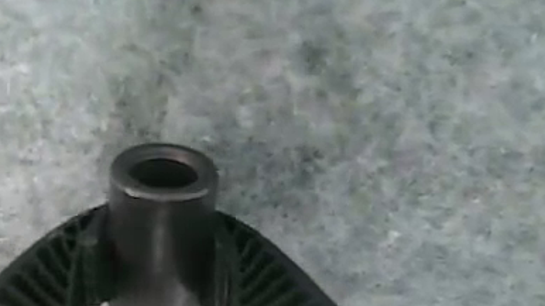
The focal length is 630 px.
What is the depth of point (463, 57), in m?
0.120
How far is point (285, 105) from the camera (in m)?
0.123
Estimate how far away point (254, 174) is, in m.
0.127
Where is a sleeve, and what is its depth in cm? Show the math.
Pixel: (158, 260)
Endpoints: (106, 247), (213, 250)
Size in pixels = √((213 - 106)² + (250 - 247)²) = 107 px
Physical size ≈ 1.9 cm
Depth = focal length × physical size / size in pixels = 630 × 1.9 / 107 = 11.2 cm
